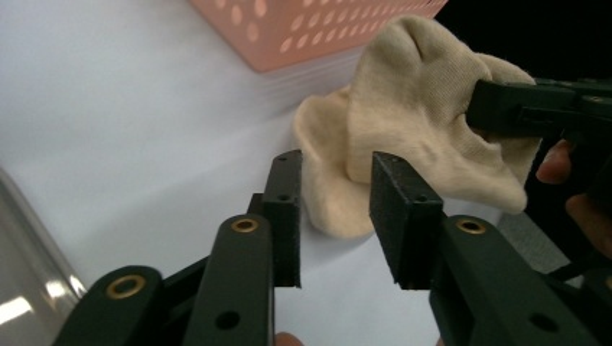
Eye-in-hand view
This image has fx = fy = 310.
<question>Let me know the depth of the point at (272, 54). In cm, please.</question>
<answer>18.0 cm</answer>
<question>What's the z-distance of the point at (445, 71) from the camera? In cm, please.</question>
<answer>14.3 cm</answer>
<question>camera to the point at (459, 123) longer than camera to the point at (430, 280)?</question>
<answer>yes</answer>
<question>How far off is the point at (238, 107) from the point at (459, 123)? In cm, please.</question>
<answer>11.2 cm</answer>
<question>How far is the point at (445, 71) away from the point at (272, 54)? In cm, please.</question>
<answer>9.4 cm</answer>
